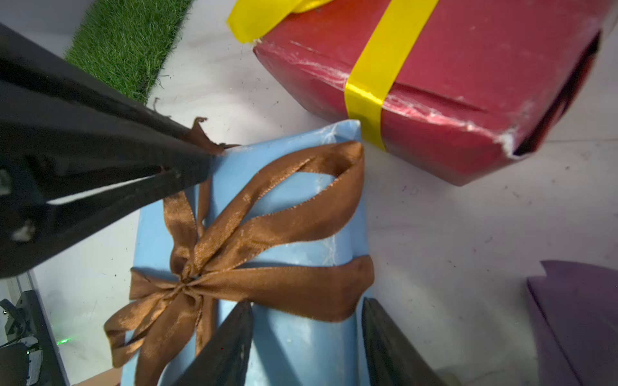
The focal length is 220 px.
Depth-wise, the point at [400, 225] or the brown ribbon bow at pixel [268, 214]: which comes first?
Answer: The brown ribbon bow at pixel [268, 214]
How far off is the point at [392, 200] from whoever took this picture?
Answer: 15.4 cm
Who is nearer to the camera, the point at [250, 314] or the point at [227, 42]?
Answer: The point at [250, 314]
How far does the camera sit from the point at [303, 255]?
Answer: 8.9 cm
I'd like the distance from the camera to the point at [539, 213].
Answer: 12.3 cm
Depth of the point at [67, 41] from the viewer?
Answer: 37.9 cm
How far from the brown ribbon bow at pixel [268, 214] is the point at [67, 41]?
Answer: 55.3 cm
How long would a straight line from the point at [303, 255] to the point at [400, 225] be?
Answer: 9.0 cm
